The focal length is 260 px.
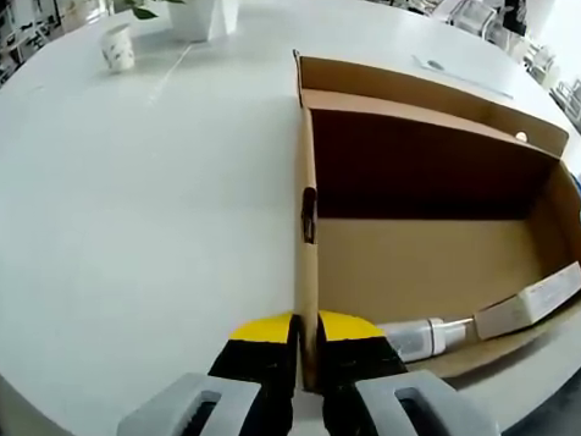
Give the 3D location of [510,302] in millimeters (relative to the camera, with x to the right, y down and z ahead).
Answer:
(152, 64, 125)

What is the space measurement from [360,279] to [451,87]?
0.283 m

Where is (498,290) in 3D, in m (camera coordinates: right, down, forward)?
(0.191, 0.072, 0.175)

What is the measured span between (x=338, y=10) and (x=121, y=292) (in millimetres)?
805

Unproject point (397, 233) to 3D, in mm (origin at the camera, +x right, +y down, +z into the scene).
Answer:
(89, 14, 203)

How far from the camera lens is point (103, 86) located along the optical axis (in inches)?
12.79

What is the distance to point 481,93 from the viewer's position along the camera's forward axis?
1.219 feet

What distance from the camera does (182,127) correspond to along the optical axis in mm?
264

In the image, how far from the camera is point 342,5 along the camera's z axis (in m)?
0.598

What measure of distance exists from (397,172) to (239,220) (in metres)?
0.132

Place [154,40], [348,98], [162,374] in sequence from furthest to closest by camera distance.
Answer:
[154,40], [348,98], [162,374]

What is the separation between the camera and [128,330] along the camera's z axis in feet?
0.517

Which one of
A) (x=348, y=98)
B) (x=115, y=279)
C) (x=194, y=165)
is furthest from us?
(x=348, y=98)

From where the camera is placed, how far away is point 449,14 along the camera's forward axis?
159.1 cm

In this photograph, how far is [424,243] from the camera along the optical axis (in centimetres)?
19.9

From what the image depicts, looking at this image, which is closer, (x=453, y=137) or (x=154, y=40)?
(x=453, y=137)

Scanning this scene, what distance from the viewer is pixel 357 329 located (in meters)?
0.089

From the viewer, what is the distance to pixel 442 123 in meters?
0.150

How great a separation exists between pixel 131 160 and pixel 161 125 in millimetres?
59

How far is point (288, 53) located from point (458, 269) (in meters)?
0.399

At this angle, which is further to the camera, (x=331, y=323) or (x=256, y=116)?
(x=256, y=116)

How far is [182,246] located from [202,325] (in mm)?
66
